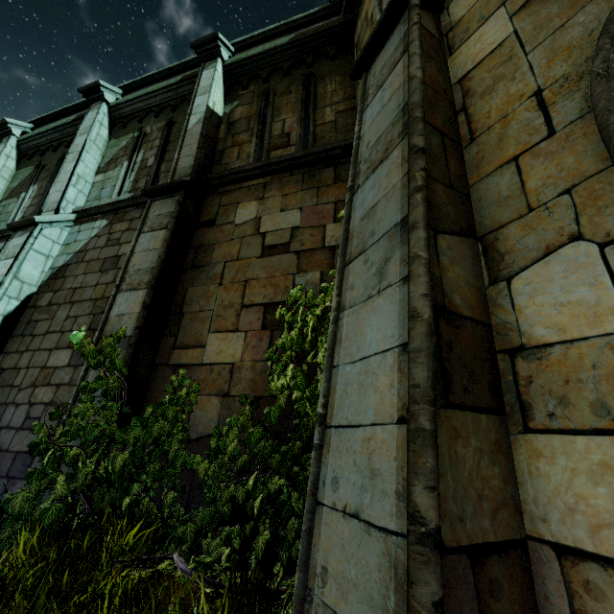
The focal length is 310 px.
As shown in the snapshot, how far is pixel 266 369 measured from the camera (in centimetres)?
389

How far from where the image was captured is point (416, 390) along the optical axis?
1.32 metres

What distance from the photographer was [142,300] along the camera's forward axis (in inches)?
175

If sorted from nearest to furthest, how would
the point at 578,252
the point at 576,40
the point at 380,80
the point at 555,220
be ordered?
the point at 578,252
the point at 555,220
the point at 576,40
the point at 380,80

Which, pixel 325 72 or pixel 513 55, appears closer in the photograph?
pixel 513 55

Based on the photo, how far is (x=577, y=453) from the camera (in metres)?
1.38

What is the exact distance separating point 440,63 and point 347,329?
2.83 meters

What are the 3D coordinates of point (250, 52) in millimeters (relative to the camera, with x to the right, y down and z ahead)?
(-1314, -5963, 7188)

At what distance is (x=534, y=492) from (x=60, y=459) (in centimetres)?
409

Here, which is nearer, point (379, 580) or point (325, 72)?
point (379, 580)

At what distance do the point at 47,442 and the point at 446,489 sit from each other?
3.88 meters

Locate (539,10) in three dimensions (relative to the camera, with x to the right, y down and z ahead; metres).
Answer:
(1.79, -2.28, 2.36)

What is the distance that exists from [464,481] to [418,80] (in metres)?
2.68

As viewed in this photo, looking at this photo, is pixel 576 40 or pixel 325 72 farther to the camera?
pixel 325 72

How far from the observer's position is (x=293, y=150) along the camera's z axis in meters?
5.93

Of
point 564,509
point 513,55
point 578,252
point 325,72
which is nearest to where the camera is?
point 564,509

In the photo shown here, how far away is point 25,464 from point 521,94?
698 cm

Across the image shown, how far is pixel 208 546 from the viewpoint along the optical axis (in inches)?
110

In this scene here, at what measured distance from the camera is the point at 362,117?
10.7ft

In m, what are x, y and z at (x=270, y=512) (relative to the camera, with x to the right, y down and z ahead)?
(-0.34, 1.90, 2.83)

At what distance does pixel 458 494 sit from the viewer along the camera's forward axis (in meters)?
1.32

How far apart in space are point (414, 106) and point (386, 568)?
8.85ft

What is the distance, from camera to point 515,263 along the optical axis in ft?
6.18
